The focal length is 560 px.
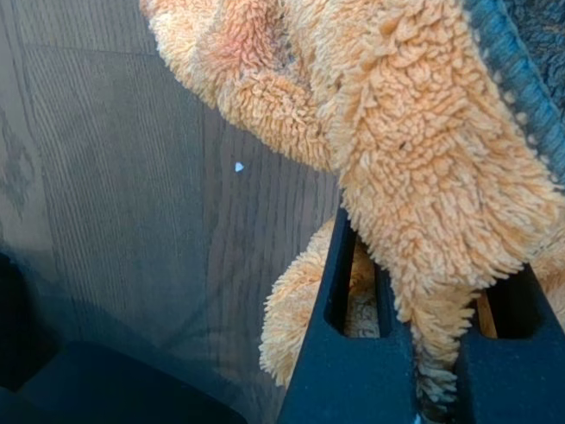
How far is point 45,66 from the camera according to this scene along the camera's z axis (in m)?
0.431

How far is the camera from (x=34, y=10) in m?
0.413

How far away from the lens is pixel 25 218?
49.6 cm

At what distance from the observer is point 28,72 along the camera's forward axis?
0.435 meters

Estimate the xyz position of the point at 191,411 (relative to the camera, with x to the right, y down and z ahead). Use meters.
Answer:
(-0.077, 0.172, 0.506)

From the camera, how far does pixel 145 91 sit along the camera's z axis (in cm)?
42.8

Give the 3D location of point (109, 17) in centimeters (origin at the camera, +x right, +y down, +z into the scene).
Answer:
(-12.1, -13.8, 40.7)

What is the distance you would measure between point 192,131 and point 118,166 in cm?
6.9

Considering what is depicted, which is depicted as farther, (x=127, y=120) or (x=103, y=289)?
(x=103, y=289)

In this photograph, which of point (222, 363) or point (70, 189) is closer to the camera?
point (70, 189)

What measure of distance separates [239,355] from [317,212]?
16.7 cm

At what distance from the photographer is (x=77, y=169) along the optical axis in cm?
46.7

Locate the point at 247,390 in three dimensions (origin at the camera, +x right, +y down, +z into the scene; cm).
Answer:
(-3.1, 16.9, 54.8)

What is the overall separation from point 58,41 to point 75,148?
8.2 cm

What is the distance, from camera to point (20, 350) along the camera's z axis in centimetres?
52.7

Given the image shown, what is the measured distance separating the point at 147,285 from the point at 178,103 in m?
0.170

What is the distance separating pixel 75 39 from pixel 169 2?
0.310 metres

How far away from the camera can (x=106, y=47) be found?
0.417 meters

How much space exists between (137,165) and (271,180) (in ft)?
0.346

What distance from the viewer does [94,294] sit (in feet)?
1.715
